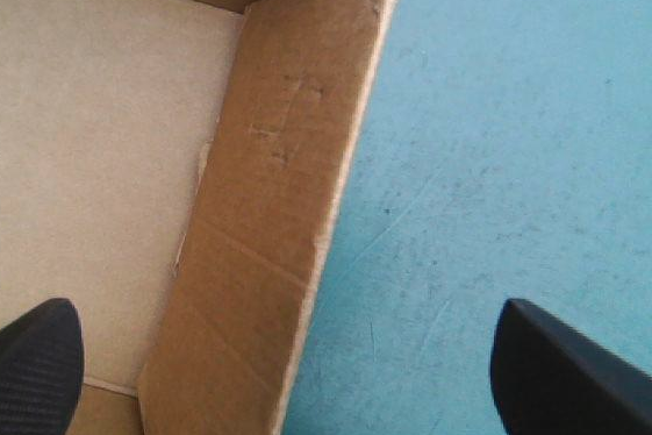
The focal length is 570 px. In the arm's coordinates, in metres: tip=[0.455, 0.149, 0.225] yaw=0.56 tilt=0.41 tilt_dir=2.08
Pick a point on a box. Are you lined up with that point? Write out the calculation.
Box: at (72, 87)
Spot straight below the gripper: (281, 314)
Error right in the picture ≈ -0.094 m
Error up in the picture ≈ 0.082 m
Picture right, in the arm's axes = (cos(yaw), sin(yaw)) = (cos(0.56), sin(0.56)) = (0.847, 0.531)
Picture up, in the arm's axes = (-sin(yaw), cos(yaw)) = (-0.531, 0.847)
Move = error right × picture right + error up × picture up = -0.094 × (0.847, 0.531) + 0.082 × (-0.531, 0.847) = (-0.123, 0.020) m
Target = tip + move = (0.455, 0.149) + (-0.123, 0.020) = (0.332, 0.169) m
Length of the move = √((-0.123)² + 0.020²) = 0.125 m
Lined up (within 0.02 m)? 0.125 ≥ 0.02, so no
